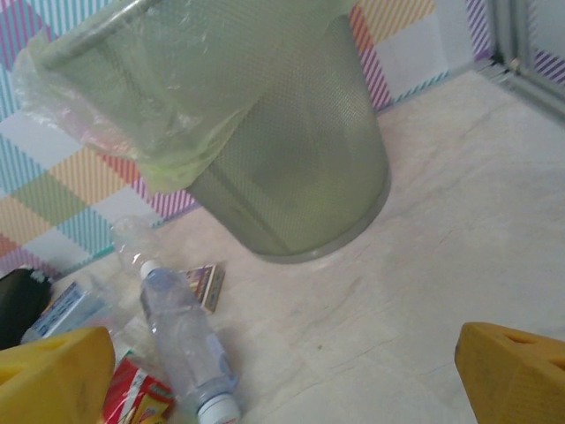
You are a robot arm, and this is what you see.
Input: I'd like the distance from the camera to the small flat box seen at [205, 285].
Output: Approximately 41.4 cm.
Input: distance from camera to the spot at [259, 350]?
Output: Approximately 34.2 cm.
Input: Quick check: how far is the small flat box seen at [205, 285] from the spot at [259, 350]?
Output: Approximately 11.0 cm.
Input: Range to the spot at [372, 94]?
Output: Approximately 51.7 cm.
